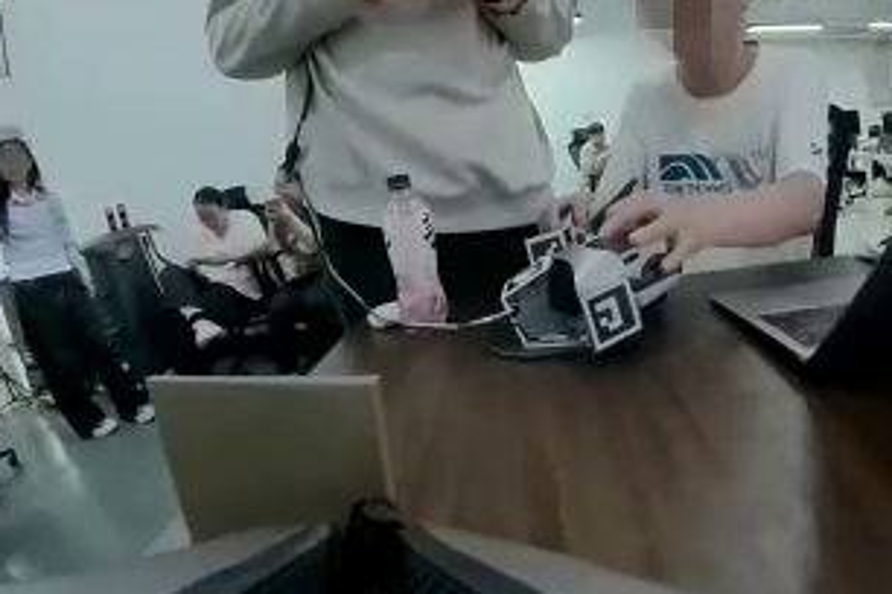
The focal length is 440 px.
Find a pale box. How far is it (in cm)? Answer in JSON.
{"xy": [263, 449], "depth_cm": 12.0}
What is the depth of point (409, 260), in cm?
57.3
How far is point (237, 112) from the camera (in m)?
2.668
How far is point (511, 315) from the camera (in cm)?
47.6
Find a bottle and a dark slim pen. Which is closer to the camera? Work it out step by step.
Bottle: pixel (412, 248), depth: about 56.8 cm
Dark slim pen: pixel (362, 572), depth: about 10.5 cm
Depths: 10.5 < 56.8
Closer to the camera: dark slim pen
